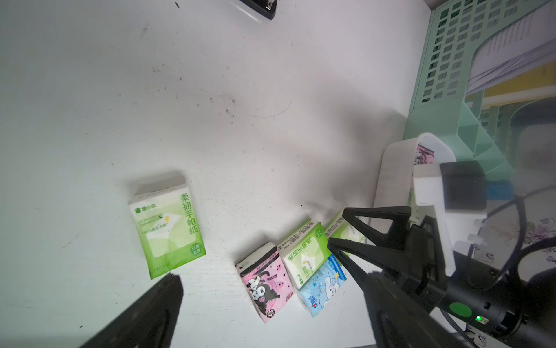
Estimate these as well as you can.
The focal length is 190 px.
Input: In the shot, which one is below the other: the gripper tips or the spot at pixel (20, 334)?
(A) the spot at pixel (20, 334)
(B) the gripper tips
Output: A
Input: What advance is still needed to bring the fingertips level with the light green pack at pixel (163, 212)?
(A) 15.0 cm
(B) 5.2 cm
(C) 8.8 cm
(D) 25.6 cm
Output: C
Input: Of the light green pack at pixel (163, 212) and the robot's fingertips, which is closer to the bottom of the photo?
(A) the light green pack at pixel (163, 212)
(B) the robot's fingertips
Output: B
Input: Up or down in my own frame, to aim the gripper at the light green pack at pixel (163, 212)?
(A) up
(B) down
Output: B
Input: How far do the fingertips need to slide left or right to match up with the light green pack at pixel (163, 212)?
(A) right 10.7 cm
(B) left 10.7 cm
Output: B
